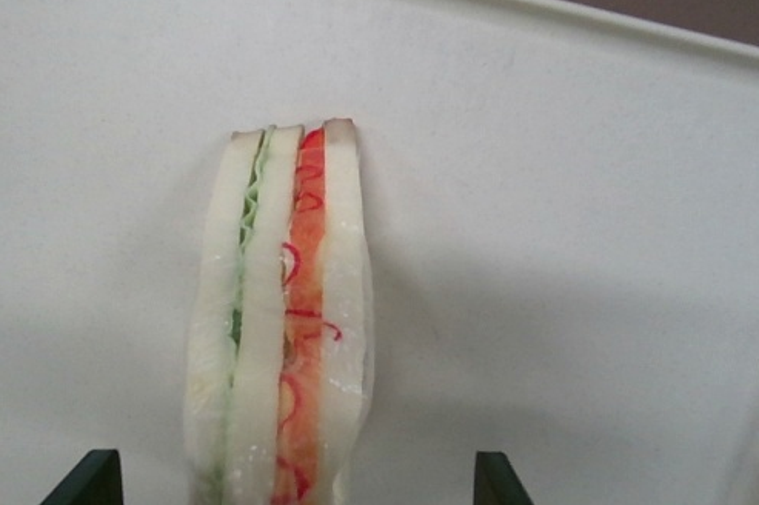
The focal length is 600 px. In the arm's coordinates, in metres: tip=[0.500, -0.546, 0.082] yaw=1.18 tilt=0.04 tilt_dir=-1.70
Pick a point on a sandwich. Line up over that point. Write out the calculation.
Sandwich: at (280, 353)
Spot straight below the gripper: (303, 459)
Gap right in the image ≈ -0.006 m
Gap up in the image ≈ 0.029 m
Image right, in the arm's axes = (cos(yaw), sin(yaw)) = (cos(1.18), sin(1.18)) = (0.381, 0.925)
Image up, in the arm's axes = (-sin(yaw), cos(yaw)) = (-0.925, 0.381)
Move = gap right · image right + gap up · image up = -0.006 · (0.381, 0.925) + 0.029 · (-0.925, 0.381) = (-0.029, 0.005) m
Target = tip + move = (0.500, -0.546) + (-0.029, 0.005) = (0.471, -0.541) m
Length of the move = √((-0.029)² + 0.005²) = 0.029 m
Lined up to begin with (within 0.02 m)? 0.029 ≥ 0.02, so no
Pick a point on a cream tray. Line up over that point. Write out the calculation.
Cream tray: at (591, 199)
Spot straight below the gripper: (303, 459)
Gap right in the image ≈ 0.102 m
Gap up in the image ≈ 0.065 m
Image right, in the arm's axes = (cos(yaw), sin(yaw)) = (cos(1.18), sin(1.18)) = (0.381, 0.925)
Image up, in the arm's axes = (-sin(yaw), cos(yaw)) = (-0.925, 0.381)
Move = gap right · image right + gap up · image up = 0.102 · (0.381, 0.925) + 0.065 · (-0.925, 0.381) = (-0.021, 0.119) m
Target = tip + move = (0.500, -0.546) + (-0.021, 0.119) = (0.479, -0.427) m
Length of the move = √((-0.021)² + 0.119²) = 0.121 m
Lined up to begin with (within 0.02 m)? 0.121 ≥ 0.02, so no
